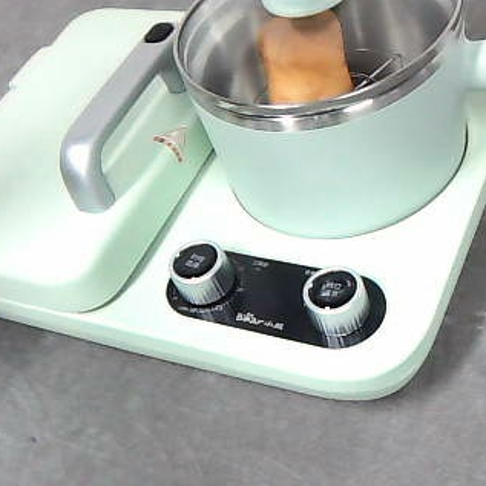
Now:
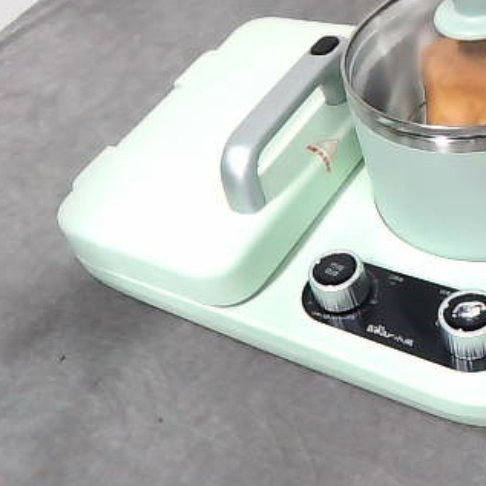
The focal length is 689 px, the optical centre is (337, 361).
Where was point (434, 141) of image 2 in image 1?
[278, 121]
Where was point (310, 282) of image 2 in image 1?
[172, 277]
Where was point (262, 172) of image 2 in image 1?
[108, 168]
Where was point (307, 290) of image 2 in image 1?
[171, 285]
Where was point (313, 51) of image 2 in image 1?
[147, 39]
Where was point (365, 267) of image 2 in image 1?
[227, 255]
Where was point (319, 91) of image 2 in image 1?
[159, 79]
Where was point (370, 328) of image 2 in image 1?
[239, 317]
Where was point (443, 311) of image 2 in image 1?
[308, 292]
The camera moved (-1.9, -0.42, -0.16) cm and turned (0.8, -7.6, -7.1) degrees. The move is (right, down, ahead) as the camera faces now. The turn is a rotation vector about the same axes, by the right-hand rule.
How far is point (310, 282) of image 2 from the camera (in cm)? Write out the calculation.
Same point in image 1: (172, 277)
Lens distortion: small
Without the rotation = (172, 277) rotated by (-0.8, 7.6, 7.1) degrees = (277, 275)
Disparity in x = 277 - 310 = -33 px
Pixels from centre = 277 - 337 = -60 px
Depth = (focal length * move right - pixels from centre * move ahead) / disparity = (689 * (-1.9) - (-60) * (-0.16)) / (-33) = (-1309.1 - 9.6) / (-33) = -1318.7 / (-33) = 40.0 cm
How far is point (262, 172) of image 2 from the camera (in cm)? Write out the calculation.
Same point in image 1: (108, 168)
Lens distortion: small
Without the rotation = (108, 168) rotated by (-0.8, 7.6, 7.1) degrees = (230, 164)
Disparity in x = 230 - 262 = -32 px
Pixels from centre = 230 - 337 = -107 px
Depth = (focal length * move right - pixels from centre * move ahead) / disparity = (689 * (-1.9) - (-107) * (-0.16)) / (-32) = (-1309.1 - 17.12) / (-32) = -1326.22 / (-32) = 41.4 cm
